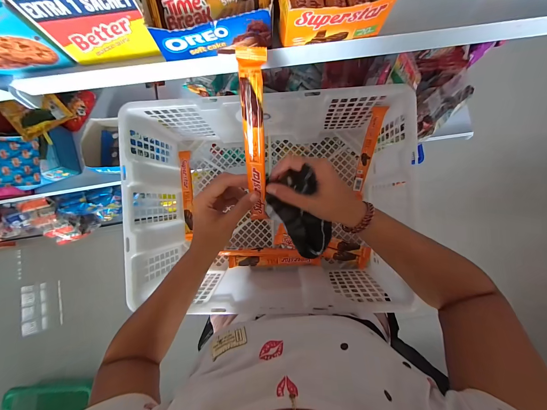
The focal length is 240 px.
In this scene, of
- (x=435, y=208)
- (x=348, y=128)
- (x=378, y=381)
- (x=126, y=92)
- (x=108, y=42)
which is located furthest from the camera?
(x=435, y=208)

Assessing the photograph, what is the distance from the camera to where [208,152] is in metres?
0.561

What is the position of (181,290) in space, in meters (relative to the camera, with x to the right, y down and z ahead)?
(-0.127, 0.118, 0.337)

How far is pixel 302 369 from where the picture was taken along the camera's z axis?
0.257 metres

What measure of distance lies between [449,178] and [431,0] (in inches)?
63.24

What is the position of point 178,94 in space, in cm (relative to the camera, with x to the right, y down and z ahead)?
(-27.1, -31.6, 69.8)

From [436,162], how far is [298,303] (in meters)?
1.995

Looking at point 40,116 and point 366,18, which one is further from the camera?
point 40,116

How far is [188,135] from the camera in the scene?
1.811 ft

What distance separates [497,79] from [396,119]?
59.38 inches

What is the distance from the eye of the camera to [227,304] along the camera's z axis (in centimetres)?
40.2

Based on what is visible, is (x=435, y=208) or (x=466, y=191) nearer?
(x=466, y=191)

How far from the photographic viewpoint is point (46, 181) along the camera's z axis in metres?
0.613

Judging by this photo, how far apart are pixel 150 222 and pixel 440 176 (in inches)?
82.90

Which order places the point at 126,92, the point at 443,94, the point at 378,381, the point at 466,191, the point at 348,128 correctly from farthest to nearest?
the point at 466,191
the point at 126,92
the point at 443,94
the point at 348,128
the point at 378,381

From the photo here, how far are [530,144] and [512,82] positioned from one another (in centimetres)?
34.5

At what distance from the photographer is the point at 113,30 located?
238 millimetres

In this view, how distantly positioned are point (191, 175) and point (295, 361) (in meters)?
0.431

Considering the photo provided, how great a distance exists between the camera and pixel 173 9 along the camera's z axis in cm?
24.1

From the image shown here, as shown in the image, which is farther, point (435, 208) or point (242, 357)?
point (435, 208)

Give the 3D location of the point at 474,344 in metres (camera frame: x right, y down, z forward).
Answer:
(0.233, 0.162, 0.283)

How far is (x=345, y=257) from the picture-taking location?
0.527 m

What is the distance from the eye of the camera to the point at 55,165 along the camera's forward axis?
0.597m
